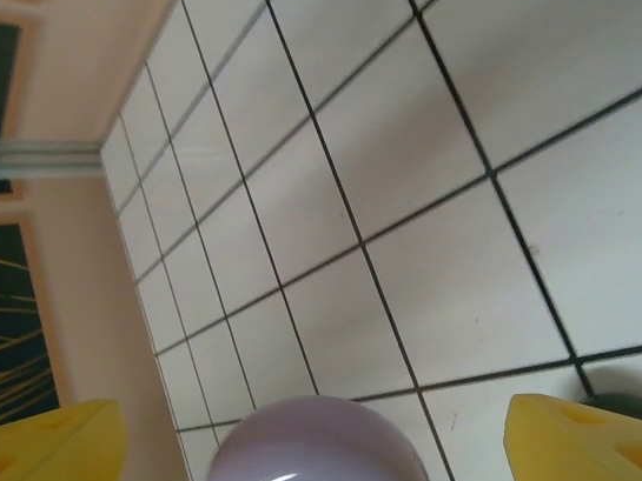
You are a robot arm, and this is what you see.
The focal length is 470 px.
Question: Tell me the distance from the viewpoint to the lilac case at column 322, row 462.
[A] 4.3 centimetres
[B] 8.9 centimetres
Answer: B

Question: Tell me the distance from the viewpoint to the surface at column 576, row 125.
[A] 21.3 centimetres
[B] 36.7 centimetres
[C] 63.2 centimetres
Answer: A

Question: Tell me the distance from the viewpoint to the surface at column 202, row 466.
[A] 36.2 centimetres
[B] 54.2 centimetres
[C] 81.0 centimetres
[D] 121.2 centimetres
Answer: B

